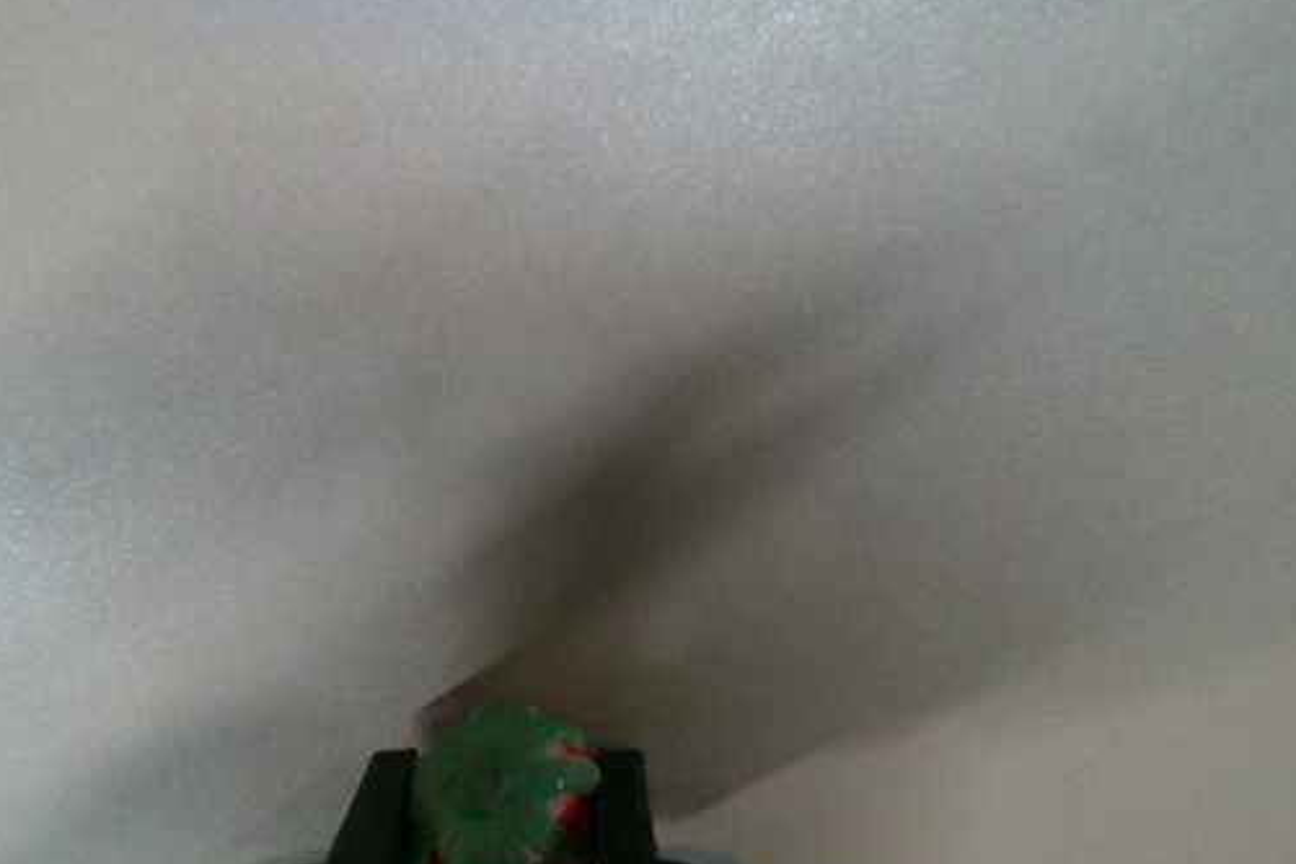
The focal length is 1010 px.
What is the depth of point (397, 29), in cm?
12.8
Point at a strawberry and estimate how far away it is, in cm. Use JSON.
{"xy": [505, 852], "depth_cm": 13.1}
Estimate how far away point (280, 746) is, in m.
0.159
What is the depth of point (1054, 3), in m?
0.123
